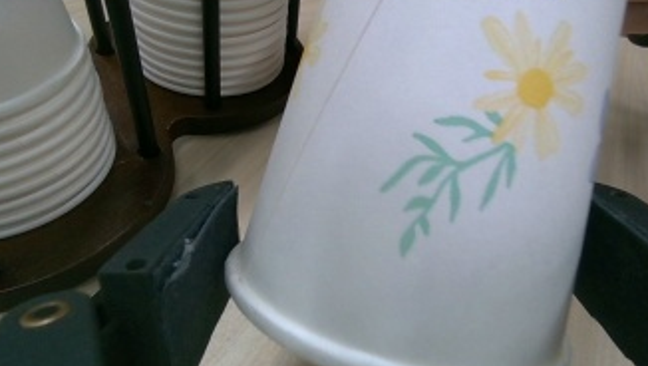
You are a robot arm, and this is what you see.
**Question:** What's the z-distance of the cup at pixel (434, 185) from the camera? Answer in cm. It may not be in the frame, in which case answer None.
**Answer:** 6.3

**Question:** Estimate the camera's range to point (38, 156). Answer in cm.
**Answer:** 13.3

